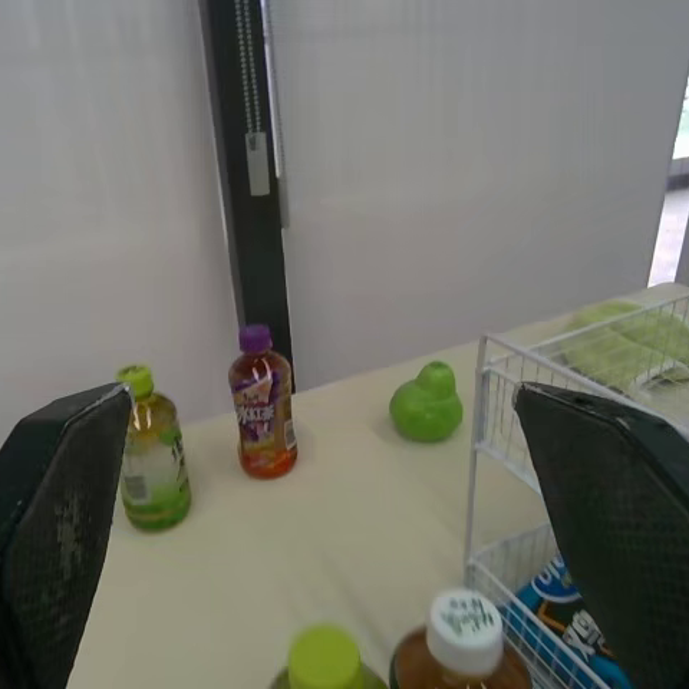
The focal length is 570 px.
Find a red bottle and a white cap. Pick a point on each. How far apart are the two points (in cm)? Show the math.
Red bottle: pixel (260, 373), depth ≈ 52.3 cm
White cap: pixel (464, 620), depth ≈ 23.2 cm
Gap in the image plane ≈ 12.7 cm
Depth gap = 52.3 − 23.2 = 29.1 cm
Distance = √(gap in the image plane² + depth gap²) = √(12.7² + 29.1²) = 31.8 cm
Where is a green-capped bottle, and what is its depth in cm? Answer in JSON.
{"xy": [154, 474], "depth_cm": 48.5}
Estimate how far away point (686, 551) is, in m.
0.063
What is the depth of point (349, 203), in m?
0.785
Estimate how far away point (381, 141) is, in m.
0.757
